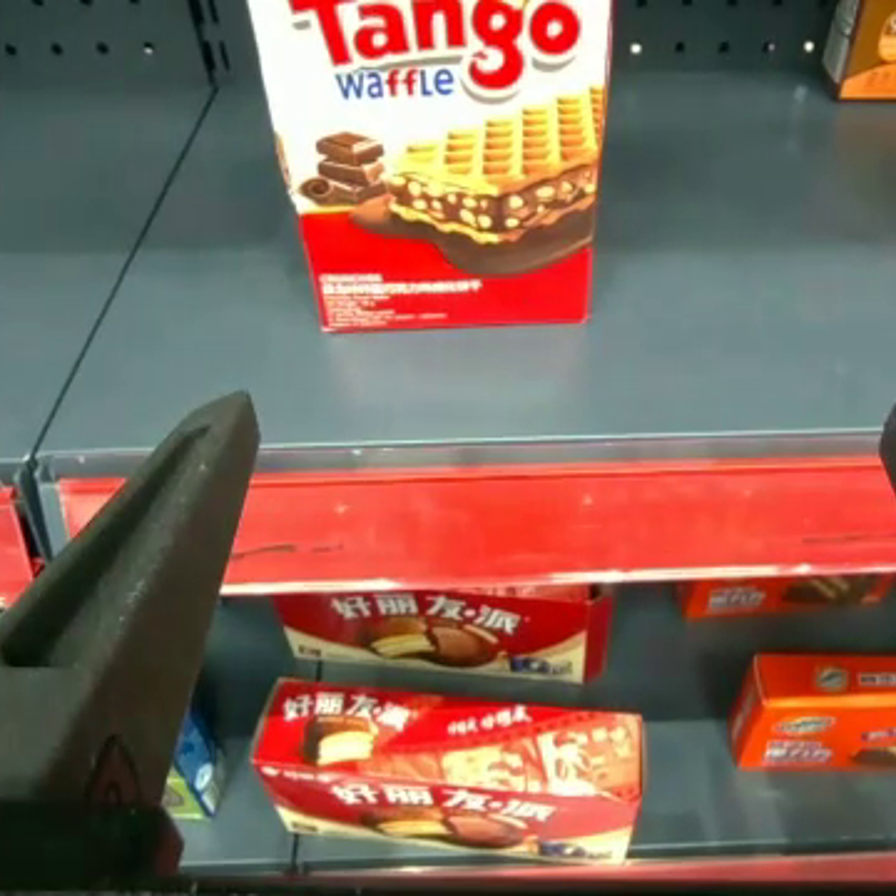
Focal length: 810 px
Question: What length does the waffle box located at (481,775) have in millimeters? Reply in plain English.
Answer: The maximum extent of the waffle box located at (481,775) is roughly 226mm.

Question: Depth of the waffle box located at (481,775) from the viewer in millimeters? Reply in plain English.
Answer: The waffle box located at (481,775) has a depth from the camera of 466mm.

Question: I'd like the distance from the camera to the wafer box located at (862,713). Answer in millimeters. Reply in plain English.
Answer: The distance from the camera to the wafer box located at (862,713) comes out to 524mm.

